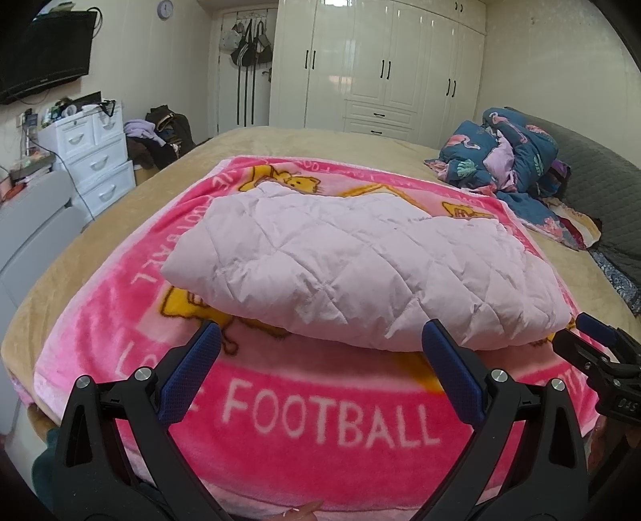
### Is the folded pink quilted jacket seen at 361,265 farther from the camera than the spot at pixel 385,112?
No

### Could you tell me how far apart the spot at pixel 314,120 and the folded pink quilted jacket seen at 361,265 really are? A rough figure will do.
2645 mm

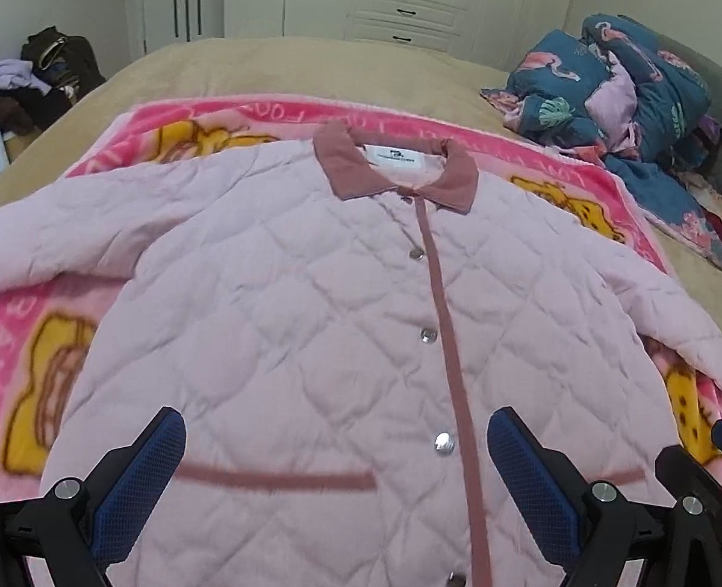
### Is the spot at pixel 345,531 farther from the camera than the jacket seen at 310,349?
No

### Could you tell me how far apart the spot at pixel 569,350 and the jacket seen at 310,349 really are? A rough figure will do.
249 mm

